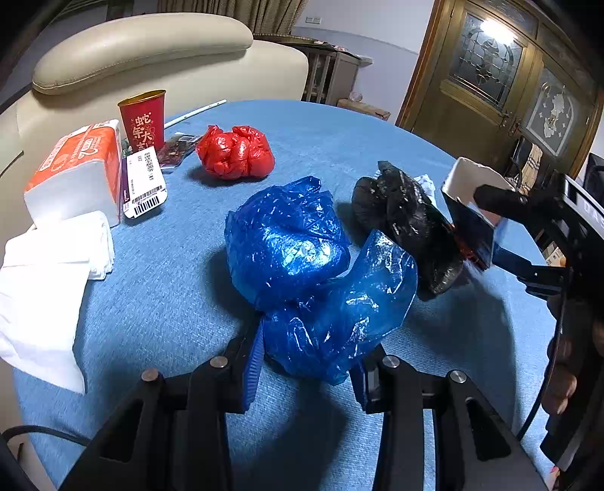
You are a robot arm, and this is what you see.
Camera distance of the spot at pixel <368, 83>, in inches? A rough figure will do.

Estimated at 72in.

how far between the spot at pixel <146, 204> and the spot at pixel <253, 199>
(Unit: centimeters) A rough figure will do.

12cm or so.

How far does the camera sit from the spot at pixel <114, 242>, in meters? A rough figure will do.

Its depth is about 0.15m.

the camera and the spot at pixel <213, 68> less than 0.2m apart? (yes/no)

No

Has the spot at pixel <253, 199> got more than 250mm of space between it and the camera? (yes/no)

No

